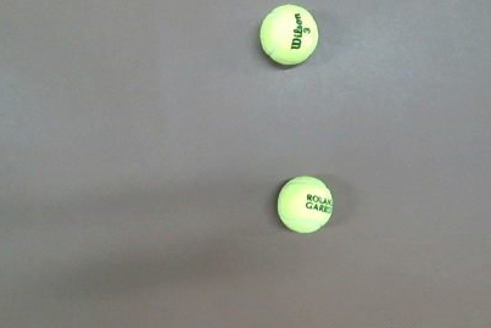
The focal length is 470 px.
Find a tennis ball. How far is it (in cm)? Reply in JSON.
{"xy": [289, 28], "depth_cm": 53.0}
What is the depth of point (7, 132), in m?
0.595
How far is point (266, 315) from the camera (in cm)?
63.3
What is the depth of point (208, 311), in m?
0.631
